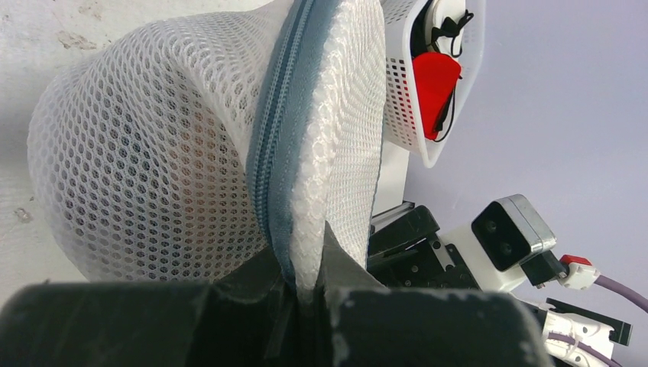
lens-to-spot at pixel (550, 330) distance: 264 mm.
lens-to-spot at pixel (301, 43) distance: 83 mm.
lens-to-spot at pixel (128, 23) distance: 247 mm.
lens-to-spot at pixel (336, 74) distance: 81 mm.
